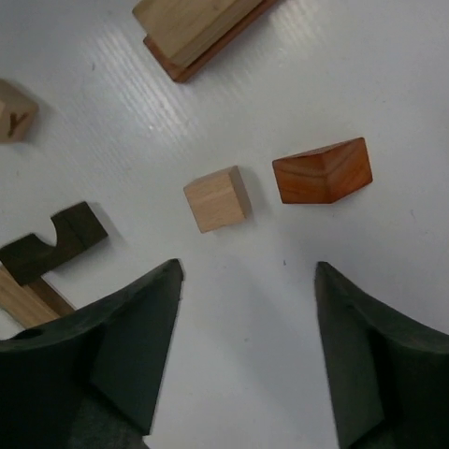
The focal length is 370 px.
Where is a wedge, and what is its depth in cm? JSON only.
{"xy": [323, 171], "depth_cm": 20.6}
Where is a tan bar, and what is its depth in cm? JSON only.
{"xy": [19, 295], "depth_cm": 26.6}
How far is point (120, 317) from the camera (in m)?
0.088
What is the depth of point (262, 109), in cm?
22.7
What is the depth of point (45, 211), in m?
0.260
